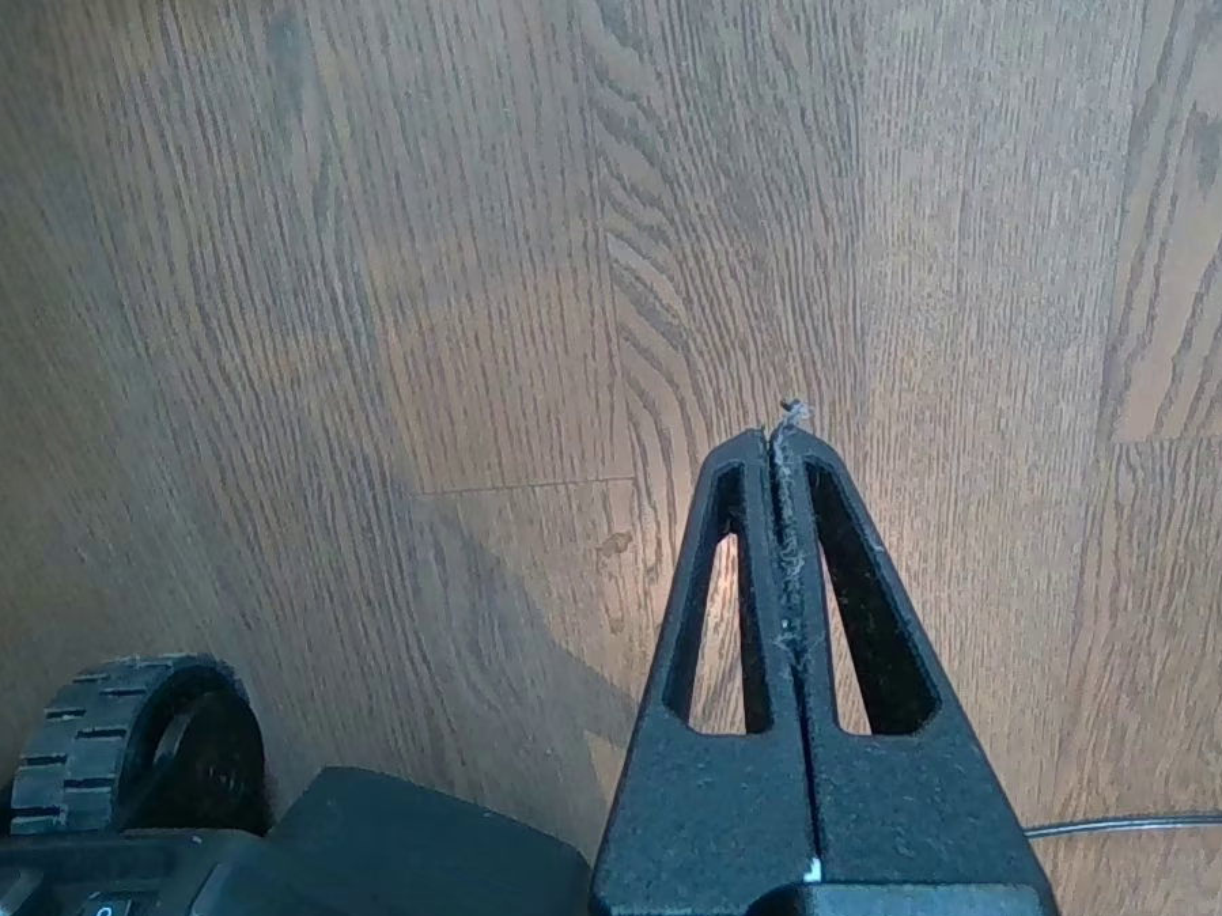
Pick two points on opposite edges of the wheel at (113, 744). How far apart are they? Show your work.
Actual size ≈ 12.2 cm
Edge pixels: (26, 746), (262, 743)
Size in the image = √((262 − 26)² + (746 − 743)²) = 236 px
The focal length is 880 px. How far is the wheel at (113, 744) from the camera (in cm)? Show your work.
Distance from the camera = focal length × actual size ÷ size in the image = 880 × 12.2 ÷ 236 = 45.5 cm
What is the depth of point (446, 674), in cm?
53.7
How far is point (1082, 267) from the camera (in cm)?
42.9
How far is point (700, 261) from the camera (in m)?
0.433
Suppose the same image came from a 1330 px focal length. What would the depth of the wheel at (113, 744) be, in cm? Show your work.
Distance from the camera = focal length × actual size ÷ size in the image = 1330 × 12.2 ÷ 236 = 68.8 cm
